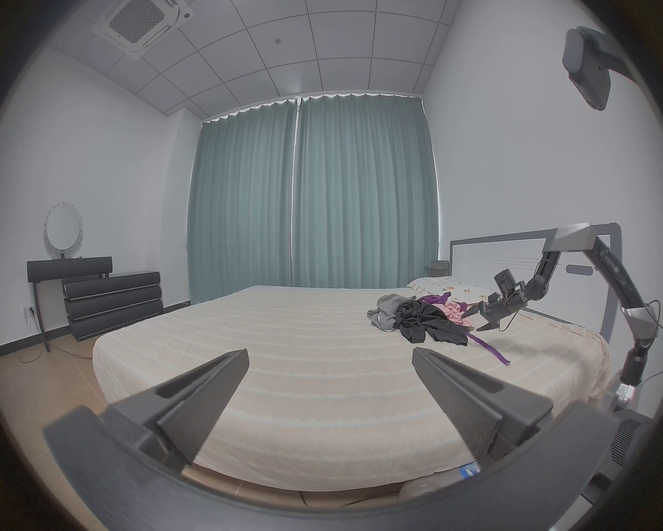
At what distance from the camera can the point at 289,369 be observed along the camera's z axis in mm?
448

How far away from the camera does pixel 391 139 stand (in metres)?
1.829

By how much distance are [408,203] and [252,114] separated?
246.8cm

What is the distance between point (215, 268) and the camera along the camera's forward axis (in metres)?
2.120

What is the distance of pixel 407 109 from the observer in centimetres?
176.9

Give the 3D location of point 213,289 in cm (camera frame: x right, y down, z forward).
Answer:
(-159.4, 32.2, 214.7)

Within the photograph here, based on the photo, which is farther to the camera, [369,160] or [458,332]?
[369,160]

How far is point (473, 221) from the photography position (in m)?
1.218

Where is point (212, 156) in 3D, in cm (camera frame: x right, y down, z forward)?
(-171.0, -156.5, 203.6)

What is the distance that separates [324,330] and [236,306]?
0.605m

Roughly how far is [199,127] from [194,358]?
336.3cm

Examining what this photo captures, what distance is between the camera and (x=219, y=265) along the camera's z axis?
2.113 m

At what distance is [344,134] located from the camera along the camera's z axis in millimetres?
1873

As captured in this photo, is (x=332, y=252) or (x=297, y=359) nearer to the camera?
(x=297, y=359)

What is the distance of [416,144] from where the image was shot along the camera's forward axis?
70.99 inches

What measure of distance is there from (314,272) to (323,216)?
2.074 ft

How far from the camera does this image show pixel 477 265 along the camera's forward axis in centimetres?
115.3

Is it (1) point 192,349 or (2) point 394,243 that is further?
(2) point 394,243

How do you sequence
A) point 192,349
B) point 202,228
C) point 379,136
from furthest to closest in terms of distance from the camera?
point 202,228
point 379,136
point 192,349

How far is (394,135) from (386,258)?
1528mm

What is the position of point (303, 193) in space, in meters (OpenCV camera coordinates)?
(-0.317, -0.832, 1.962)

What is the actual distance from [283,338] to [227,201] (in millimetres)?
2142

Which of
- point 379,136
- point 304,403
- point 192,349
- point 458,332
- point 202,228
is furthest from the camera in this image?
point 202,228
